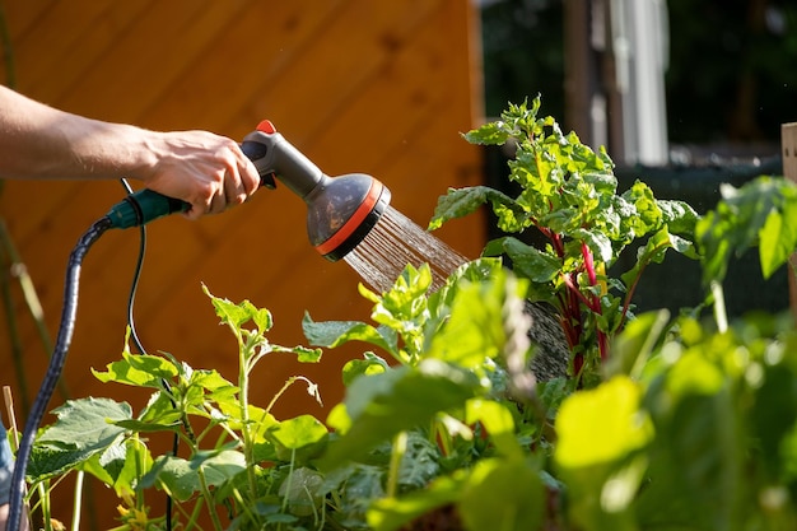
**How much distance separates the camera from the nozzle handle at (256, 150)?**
The camera is 1.63 m from the nozzle handle at (256, 150).

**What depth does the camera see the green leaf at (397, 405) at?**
The camera is 1.06 m from the green leaf at (397, 405).

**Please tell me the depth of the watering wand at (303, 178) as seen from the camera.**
Close to 1.63 m.

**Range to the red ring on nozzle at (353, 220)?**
That's 1.59 m.

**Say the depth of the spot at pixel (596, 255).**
Estimated at 1.36 m.

